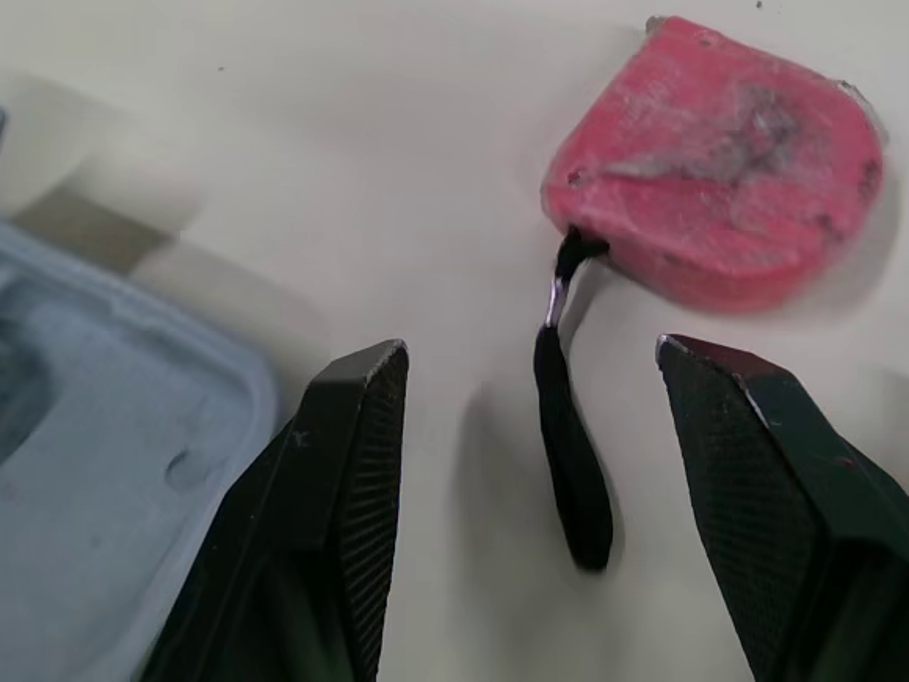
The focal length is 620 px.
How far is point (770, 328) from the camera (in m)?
0.117
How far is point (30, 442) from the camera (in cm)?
11.7
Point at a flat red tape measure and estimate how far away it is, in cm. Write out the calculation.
Location: (717, 165)
Edge pixels: (601, 94), (839, 246)
Apparent size = sqrt((839 - 601)**2 + (246 - 94)**2) = 282 px
Physical size ~ 5.7 cm
Distance from the camera = focal length * physical size / apparent size = 620 * 5.7 / 282 = 12.5 cm
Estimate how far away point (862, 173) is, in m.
0.119
